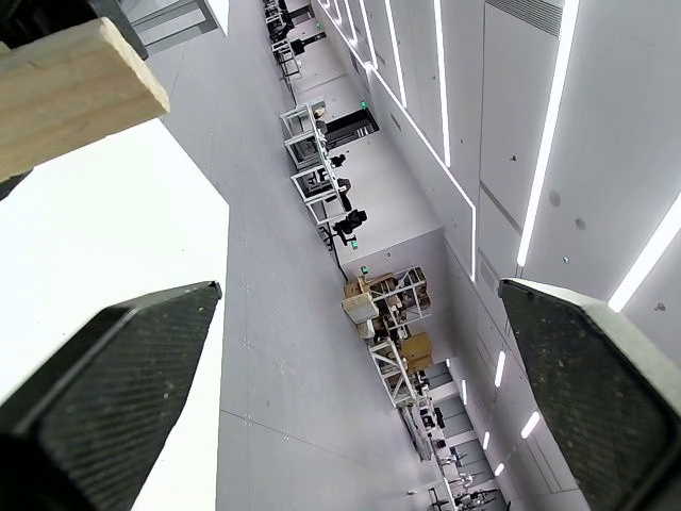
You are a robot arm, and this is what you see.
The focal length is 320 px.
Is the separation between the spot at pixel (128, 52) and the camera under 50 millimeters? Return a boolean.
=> False
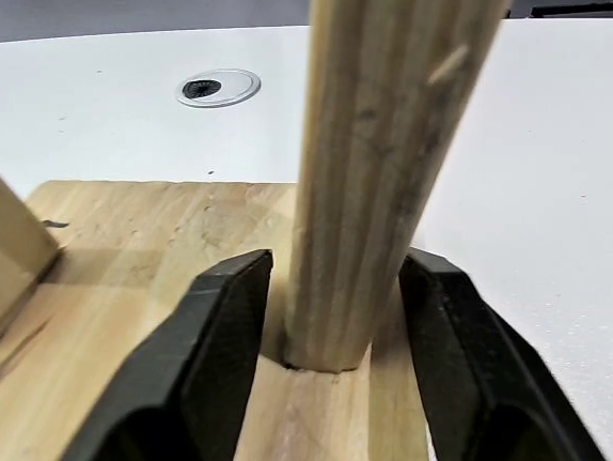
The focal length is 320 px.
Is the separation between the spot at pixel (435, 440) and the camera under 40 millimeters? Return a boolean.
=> False
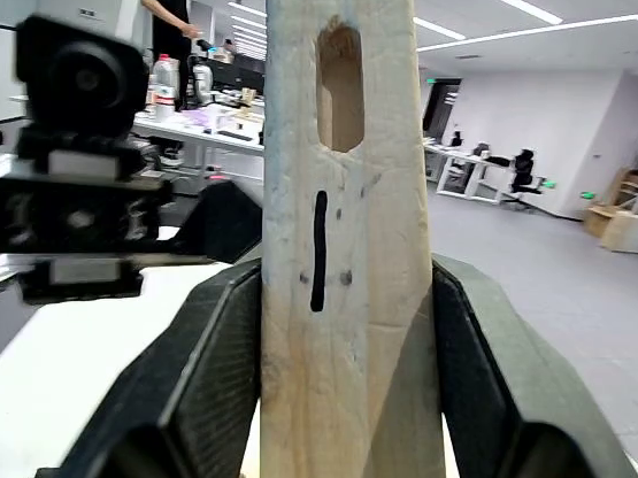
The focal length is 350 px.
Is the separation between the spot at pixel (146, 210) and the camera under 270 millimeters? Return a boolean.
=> True
